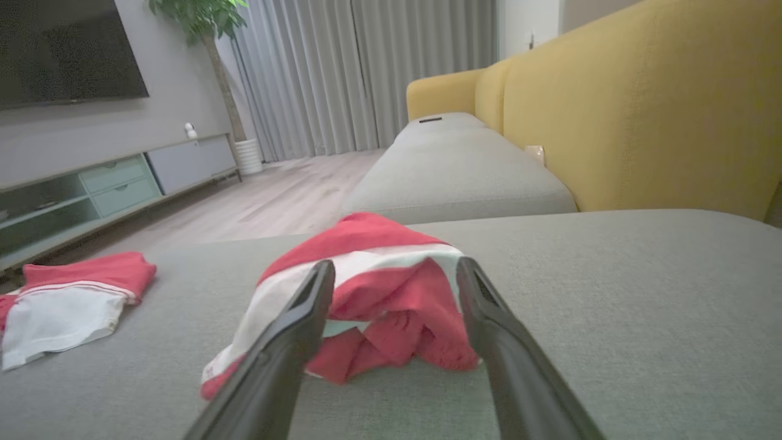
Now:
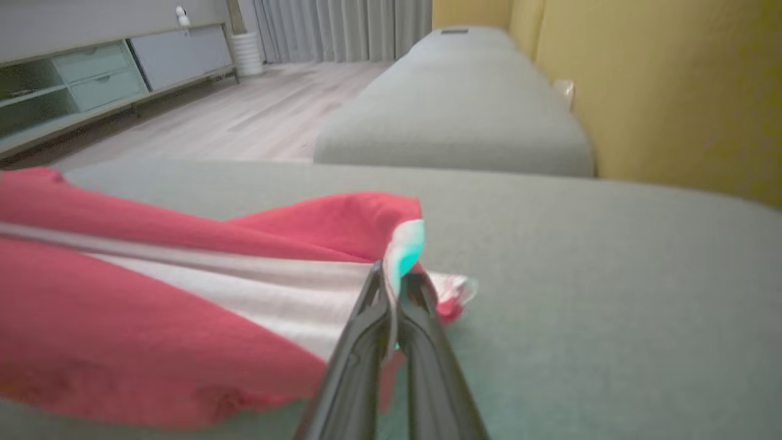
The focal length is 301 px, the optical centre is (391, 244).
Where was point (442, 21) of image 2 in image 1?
[417, 113]
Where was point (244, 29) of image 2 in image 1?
[245, 137]
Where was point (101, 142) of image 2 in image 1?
[116, 243]
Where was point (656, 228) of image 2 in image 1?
[634, 234]
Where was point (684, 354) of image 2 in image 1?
[676, 305]
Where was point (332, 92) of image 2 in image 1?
[328, 180]
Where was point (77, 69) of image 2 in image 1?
[99, 181]
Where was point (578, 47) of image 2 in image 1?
[539, 119]
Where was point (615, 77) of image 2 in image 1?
[574, 136]
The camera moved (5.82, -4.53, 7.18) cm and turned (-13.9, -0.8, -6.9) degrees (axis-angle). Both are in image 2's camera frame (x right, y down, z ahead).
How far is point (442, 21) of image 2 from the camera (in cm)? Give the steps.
Match in image 1: (417, 113)
Lens distortion: small
With the camera's turn undone = (417, 113) rotated by (13.9, 0.8, 6.9) degrees = (448, 19)
Parallax in x = 448 - 442 = 6 px, too small to triangulate
Depth ≈ 238.9 cm
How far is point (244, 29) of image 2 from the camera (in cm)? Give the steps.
Match in image 1: (245, 137)
Lens distortion: small
With the camera's turn undone = (245, 137) rotated by (13.9, 0.8, 6.9) degrees = (251, 26)
Parallax in x = 251 - 244 = 7 px, too small to triangulate
Depth ≈ 295.3 cm
